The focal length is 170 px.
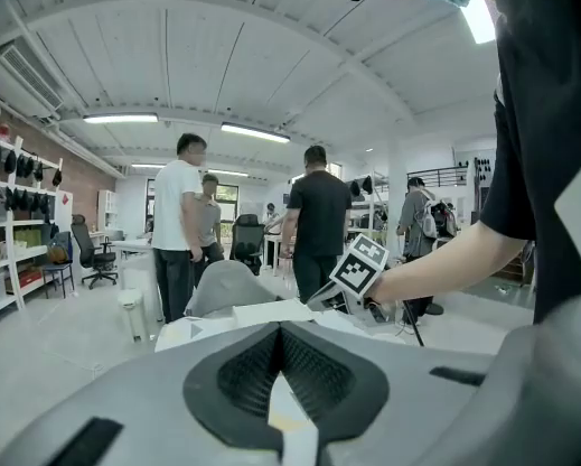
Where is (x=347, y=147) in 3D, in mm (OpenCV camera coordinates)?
(1283, -1901, 3494)

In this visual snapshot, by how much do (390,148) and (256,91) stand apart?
7.764 feet

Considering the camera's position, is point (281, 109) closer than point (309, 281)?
No

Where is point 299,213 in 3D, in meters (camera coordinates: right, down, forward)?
(0.071, -0.155, 1.327)

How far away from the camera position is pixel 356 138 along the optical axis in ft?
10.675

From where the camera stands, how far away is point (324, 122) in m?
2.828

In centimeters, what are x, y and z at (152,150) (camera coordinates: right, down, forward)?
(-351.8, -219.5, 335.6)

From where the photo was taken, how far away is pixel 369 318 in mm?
285

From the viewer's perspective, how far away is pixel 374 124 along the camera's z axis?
269.0 cm

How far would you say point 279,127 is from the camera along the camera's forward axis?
2985 mm

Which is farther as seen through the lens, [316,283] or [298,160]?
[298,160]

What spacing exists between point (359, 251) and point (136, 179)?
6.195m

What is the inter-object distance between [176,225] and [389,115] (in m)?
3.377

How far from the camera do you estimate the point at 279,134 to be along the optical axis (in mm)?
2709

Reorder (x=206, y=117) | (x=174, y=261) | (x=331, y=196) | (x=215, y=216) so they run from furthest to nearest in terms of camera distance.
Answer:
(x=206, y=117) > (x=215, y=216) > (x=331, y=196) > (x=174, y=261)

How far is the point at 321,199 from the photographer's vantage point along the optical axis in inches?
50.03

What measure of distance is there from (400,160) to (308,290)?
8.767ft

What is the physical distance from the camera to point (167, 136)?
2.925 metres

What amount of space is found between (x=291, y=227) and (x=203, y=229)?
1089 millimetres

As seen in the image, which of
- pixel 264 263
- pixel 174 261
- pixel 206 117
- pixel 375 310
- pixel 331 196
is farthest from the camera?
pixel 264 263

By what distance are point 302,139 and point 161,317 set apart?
12.797 feet

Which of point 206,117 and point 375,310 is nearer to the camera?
point 375,310

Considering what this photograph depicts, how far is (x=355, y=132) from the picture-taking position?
3.059m
